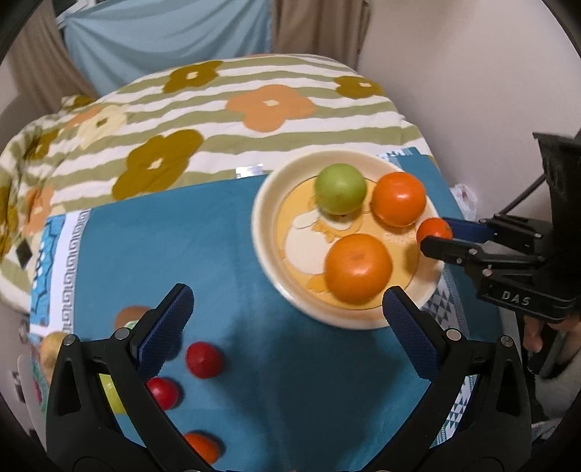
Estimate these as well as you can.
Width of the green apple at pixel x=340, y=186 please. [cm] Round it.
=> Around 5 cm, I'd say.
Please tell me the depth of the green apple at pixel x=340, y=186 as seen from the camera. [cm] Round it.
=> Around 20 cm.
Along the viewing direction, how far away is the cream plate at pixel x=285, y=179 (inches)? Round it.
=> 9 in, roughly.
